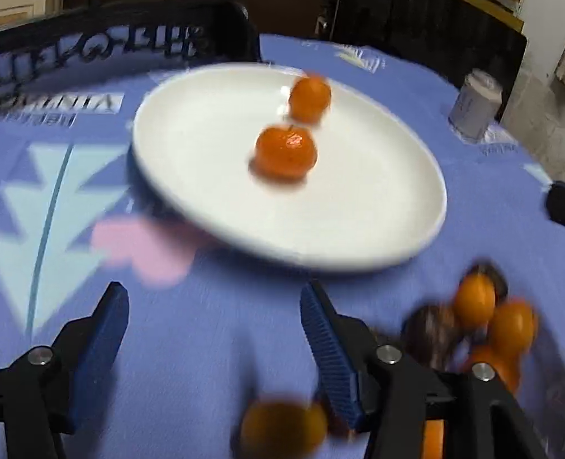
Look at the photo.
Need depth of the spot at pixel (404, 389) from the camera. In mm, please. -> Maybe 70mm.
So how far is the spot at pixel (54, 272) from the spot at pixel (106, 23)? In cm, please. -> The distance is about 24.9cm.
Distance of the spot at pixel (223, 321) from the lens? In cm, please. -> 18.1cm or so.
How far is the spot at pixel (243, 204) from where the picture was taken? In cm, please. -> 23.4cm or so.
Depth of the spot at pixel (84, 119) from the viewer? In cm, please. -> Around 26.2cm.
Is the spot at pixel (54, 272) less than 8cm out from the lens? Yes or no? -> no
